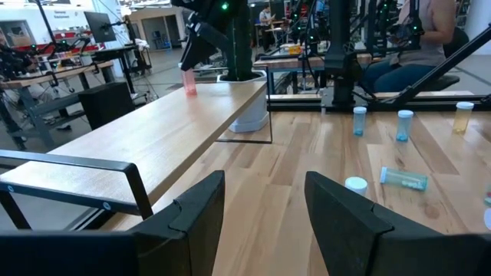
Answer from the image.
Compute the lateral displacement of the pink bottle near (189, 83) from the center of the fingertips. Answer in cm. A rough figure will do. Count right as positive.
-12
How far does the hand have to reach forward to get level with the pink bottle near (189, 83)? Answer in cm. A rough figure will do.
40
